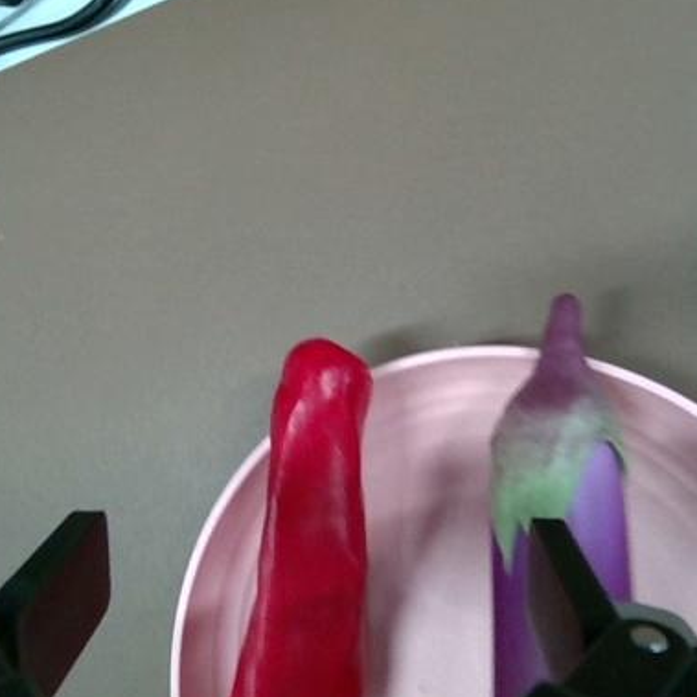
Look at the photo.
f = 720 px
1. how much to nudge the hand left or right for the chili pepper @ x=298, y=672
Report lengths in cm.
0.7 cm to the left, more or less.
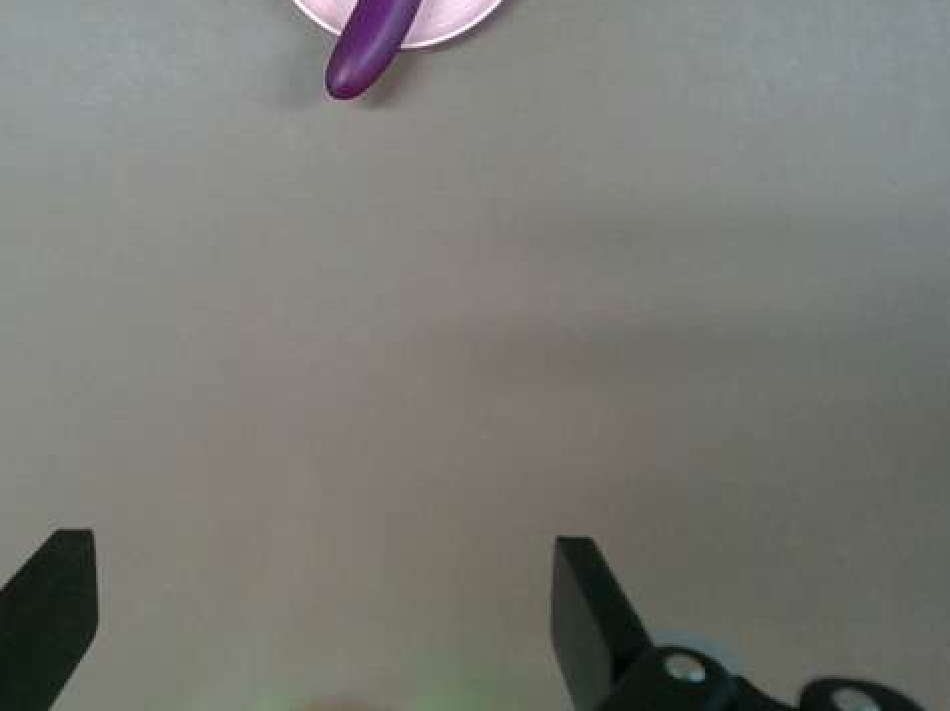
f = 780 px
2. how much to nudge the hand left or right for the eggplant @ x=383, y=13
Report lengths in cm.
1.5 cm to the right, more or less.
